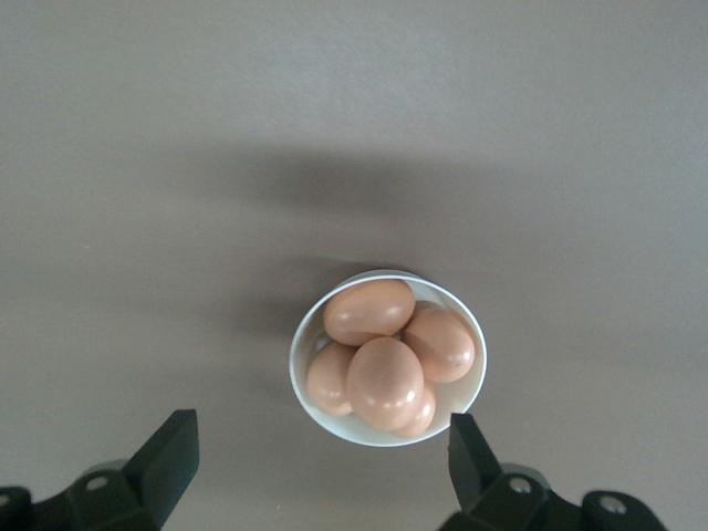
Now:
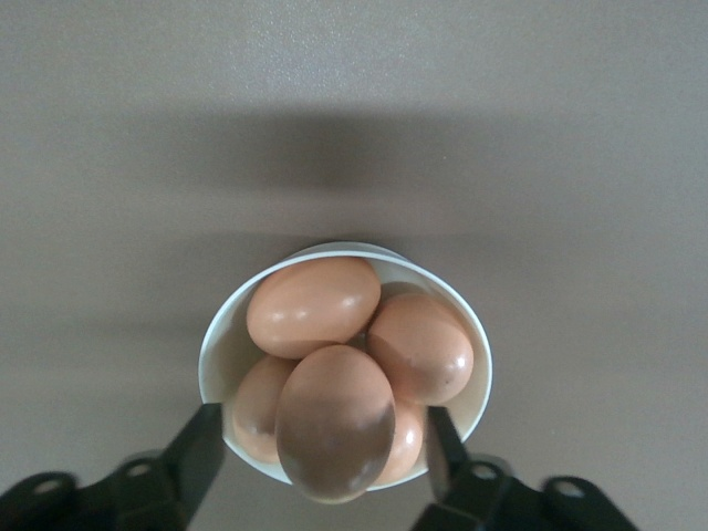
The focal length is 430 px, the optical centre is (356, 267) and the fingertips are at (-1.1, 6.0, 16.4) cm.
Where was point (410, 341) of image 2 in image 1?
[435, 338]
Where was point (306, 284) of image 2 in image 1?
[365, 297]
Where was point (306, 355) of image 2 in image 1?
[364, 343]
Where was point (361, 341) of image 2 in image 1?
[398, 337]
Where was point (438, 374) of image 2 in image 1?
[452, 360]
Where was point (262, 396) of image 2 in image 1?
[332, 369]
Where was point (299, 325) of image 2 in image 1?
[359, 323]
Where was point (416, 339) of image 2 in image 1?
[438, 337]
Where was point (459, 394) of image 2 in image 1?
[464, 375]
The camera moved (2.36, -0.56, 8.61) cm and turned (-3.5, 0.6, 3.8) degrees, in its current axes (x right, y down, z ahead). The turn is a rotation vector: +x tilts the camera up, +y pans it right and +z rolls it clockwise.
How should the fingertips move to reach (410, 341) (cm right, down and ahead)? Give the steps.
Same point in image 1: (435, 338)
Lens distortion: small
Corrected for the turn = (435, 338) rotated by (3.5, -0.6, -3.8) degrees = (433, 306)
Disparity in y = 306 - 341 = -35 px
Pixels from centre = 306 - 267 = 39 px
Depth = (focal length · move down - pixels from centre · move ahead) / disparity = (430 · (-0.56) - 39 · 8.61) / (-35) = (-240.8 - 335.79) / (-35) = -576.59 / (-35) = 16.5 cm
Right of the camera = (x - centre x) · depth / focal length = (410 - 356) · 16.5 / 430 = 2.1 cm
Down from the camera = (y - centre y) · depth / focal length = (341 - 267) · 16.5 / 430 = 2.8 cm
From the fingertips = (right, down, depth) - fingertips = (2.1, 2.8, 16.5) - (-1.1, 6.0, 16.4) = (3.2, -3.2, 0.1) cm
Between the fingers? no
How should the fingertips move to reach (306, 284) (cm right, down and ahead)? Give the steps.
Same point in image 1: (365, 297)
Lens distortion: small
Corrected for the turn = (365, 297) rotated by (3.5, -0.6, -3.8) degrees = (362, 270)
Disparity in x = 362 - 306 = 56 px
Pixels from centre = 362 - 356 = 6 px
Depth = (focal length · move right - pixels from centre · move ahead) / disparity = (430 · 2.36 - 6 · 8.61) / 56 = (1014.8 - 51.66) / 56 = 963.14 / 56 = 17.2 cm
Right of the camera = (x - centre x) · depth / focal length = (306 - 356) · 17.2 / 430 = -2.0 cm
Down from the camera = (y - centre y) · depth / focal length = (284 - 267) · 17.2 / 430 = 0.7 cm
From the fingertips = (right, down, depth) - fingertips = (-2.0, 0.7, 17.2) - (-1.1, 6.0, 16.4) = (-0.9, -5.3, 0.8) cm
Between the fingers? no
